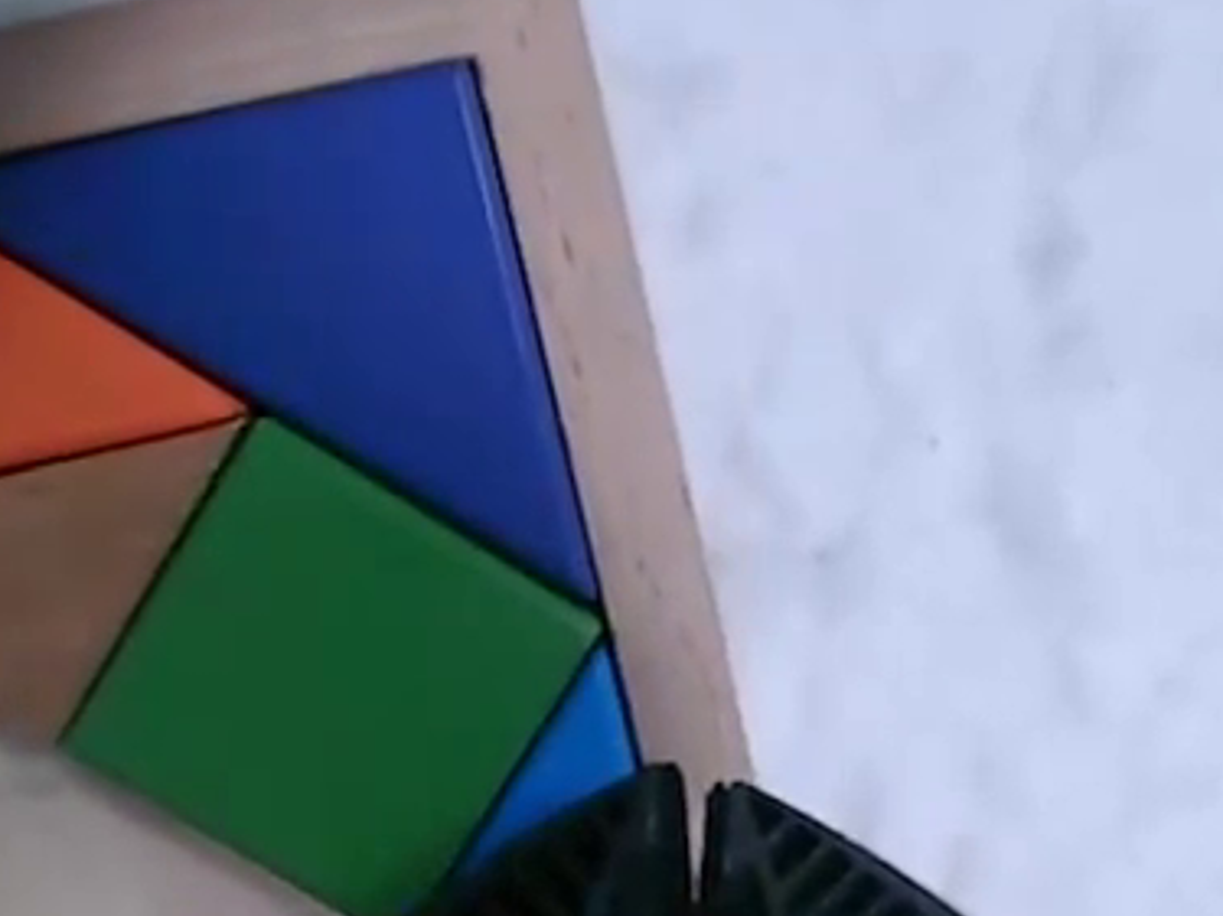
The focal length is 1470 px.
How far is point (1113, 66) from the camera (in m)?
0.142
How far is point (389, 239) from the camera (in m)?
0.133
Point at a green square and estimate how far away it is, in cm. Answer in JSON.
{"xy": [331, 663], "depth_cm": 13.7}
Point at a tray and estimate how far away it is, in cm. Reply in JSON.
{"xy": [627, 497], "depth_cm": 13.8}
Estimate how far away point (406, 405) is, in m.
0.134
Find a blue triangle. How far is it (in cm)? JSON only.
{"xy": [301, 252], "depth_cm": 13.2}
